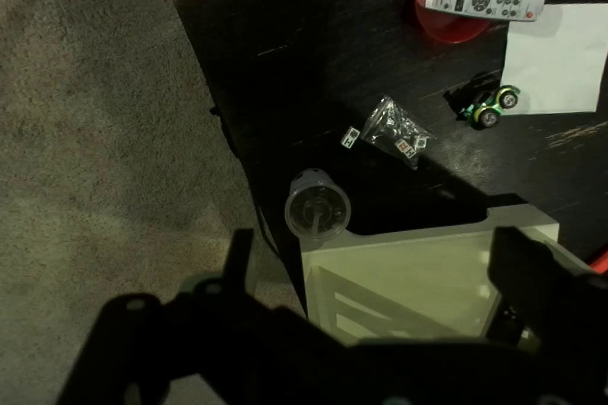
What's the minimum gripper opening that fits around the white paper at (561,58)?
0.168 m.
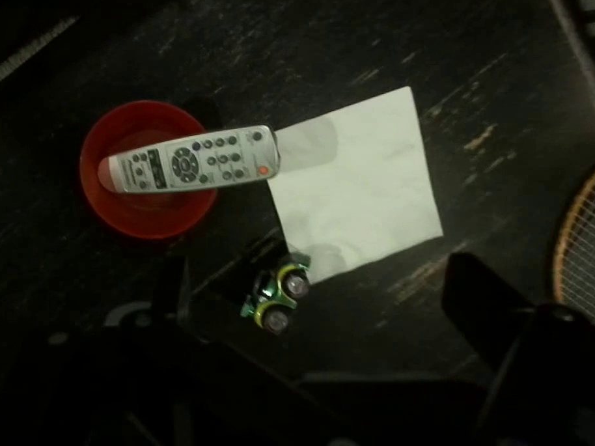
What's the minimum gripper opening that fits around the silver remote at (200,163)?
0.046 m.
